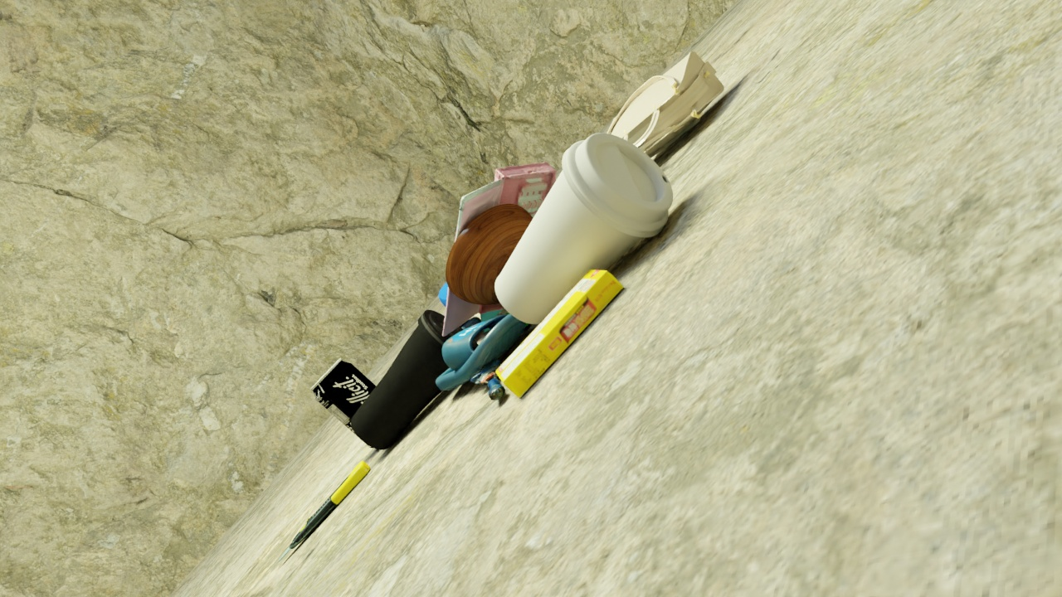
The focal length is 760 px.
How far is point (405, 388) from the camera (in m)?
1.08
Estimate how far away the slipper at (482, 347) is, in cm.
98.5
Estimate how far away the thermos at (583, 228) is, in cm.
86.0
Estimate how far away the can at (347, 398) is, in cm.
124.2
